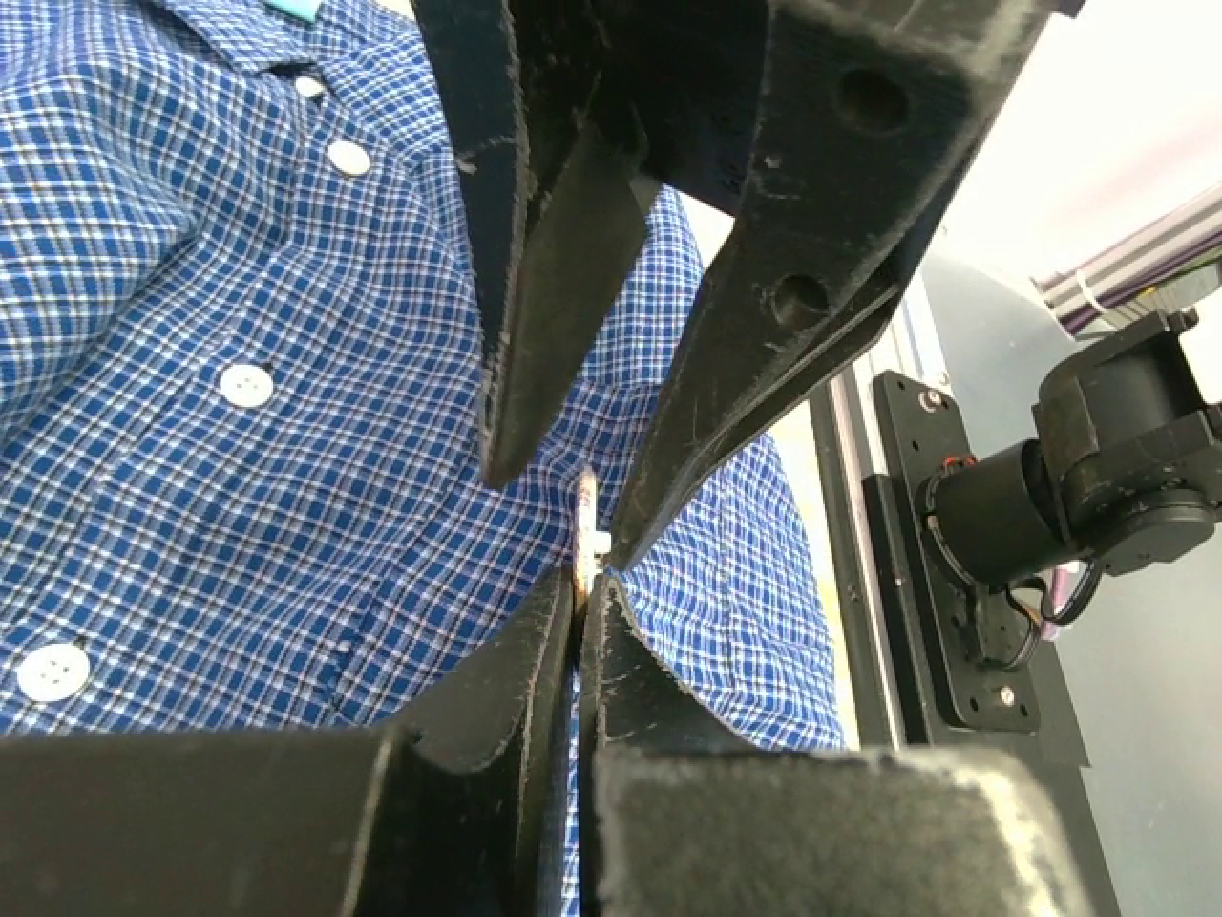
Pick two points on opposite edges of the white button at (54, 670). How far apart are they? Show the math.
Physical size ≈ 1.3 cm
Opposite edges: (54, 644), (54, 702)
Size in pixels = 702 - 644 = 58 px
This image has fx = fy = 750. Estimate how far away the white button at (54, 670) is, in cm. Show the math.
Distance = focal length × physical size / size in pixels = 750 × 1.3 / 58 = 16.8 cm
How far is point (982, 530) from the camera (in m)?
0.363
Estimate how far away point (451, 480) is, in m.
0.220
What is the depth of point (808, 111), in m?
0.083
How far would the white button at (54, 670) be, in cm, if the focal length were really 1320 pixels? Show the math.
Distance = focal length × physical size / size in pixels = 1320 × 1.3 / 58 = 29.6 cm
